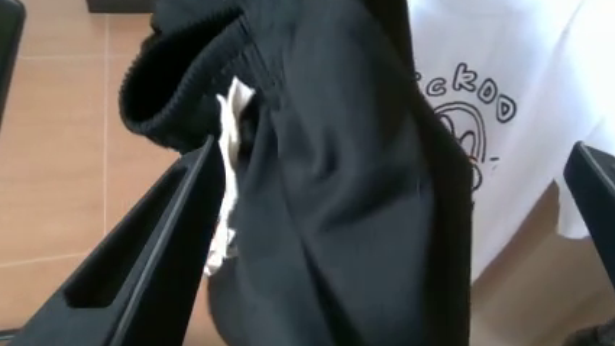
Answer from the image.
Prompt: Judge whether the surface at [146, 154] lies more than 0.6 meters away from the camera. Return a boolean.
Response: True

